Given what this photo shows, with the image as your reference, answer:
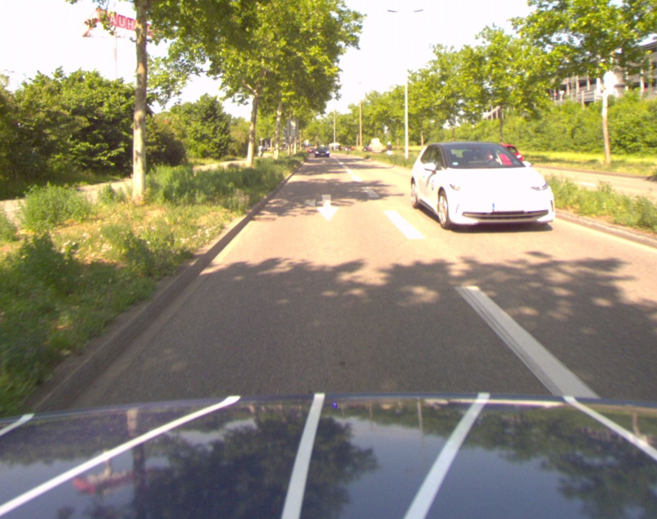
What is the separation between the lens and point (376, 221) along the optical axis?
32.8 feet

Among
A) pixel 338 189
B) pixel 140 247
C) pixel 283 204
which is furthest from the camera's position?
pixel 338 189

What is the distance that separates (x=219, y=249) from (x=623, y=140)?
44130 millimetres

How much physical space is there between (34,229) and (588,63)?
1011 inches

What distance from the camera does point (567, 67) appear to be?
81.6 feet

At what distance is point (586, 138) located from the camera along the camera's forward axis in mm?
45412

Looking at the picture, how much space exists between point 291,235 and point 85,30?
6.05 meters

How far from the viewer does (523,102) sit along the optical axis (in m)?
35.8

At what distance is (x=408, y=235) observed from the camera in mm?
8510

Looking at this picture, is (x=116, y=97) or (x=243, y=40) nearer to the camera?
(x=243, y=40)

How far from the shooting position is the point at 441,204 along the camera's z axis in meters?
8.45

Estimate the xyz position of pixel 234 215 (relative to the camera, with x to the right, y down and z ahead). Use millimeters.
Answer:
(-1908, -891, 9786)

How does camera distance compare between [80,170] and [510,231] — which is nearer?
[510,231]

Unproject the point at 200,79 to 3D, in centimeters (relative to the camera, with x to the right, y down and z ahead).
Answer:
(-629, -871, 2246)

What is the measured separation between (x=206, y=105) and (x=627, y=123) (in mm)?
36719

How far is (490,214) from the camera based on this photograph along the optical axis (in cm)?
775

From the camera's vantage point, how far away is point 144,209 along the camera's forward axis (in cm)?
962

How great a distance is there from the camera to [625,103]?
4533 cm

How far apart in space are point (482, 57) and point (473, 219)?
33.2m

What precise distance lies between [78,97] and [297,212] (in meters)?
14.1

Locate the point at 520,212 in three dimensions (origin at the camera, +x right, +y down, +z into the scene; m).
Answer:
(3.07, -0.76, 7.87)

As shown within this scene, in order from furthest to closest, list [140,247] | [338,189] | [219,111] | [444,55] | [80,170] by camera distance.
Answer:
[444,55], [219,111], [80,170], [338,189], [140,247]

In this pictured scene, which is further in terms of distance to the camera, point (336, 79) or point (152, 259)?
point (336, 79)
